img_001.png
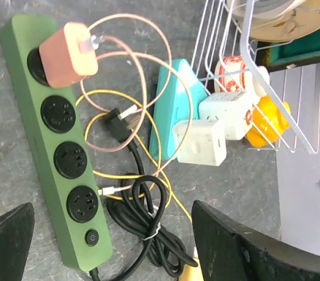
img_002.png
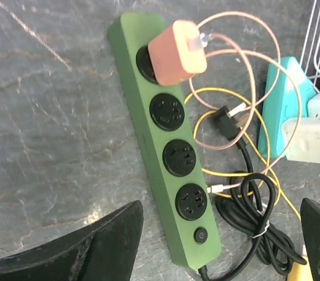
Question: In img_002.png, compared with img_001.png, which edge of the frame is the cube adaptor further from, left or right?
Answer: left

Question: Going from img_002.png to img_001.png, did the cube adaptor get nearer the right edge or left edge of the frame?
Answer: left edge

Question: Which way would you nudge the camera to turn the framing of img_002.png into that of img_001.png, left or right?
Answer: right

